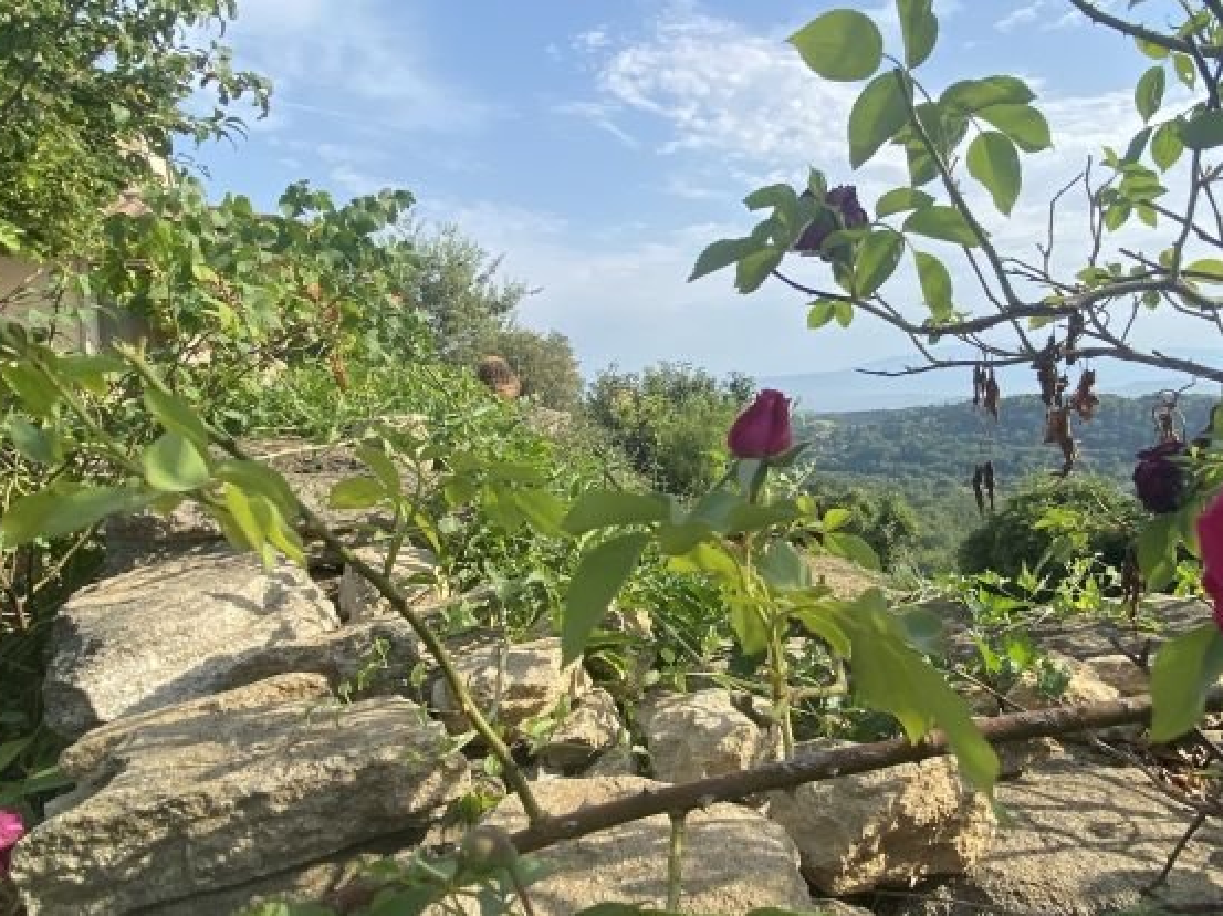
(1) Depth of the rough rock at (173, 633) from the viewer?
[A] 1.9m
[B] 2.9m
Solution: A
